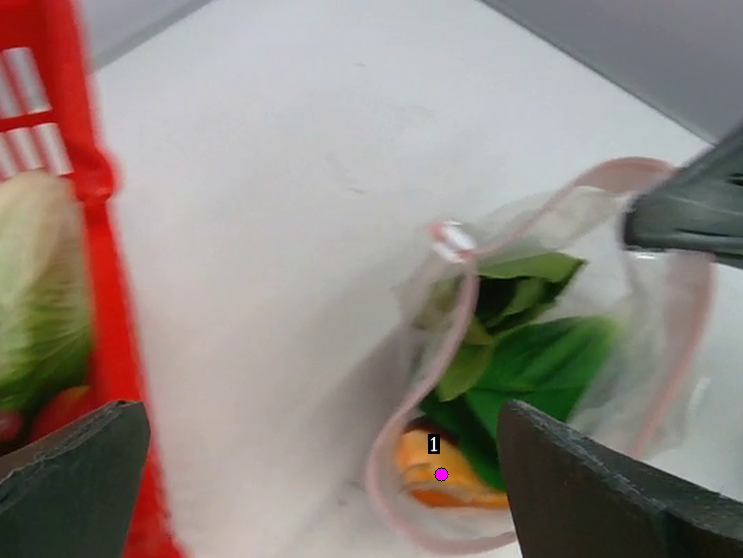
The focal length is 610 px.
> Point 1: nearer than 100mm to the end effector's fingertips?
no
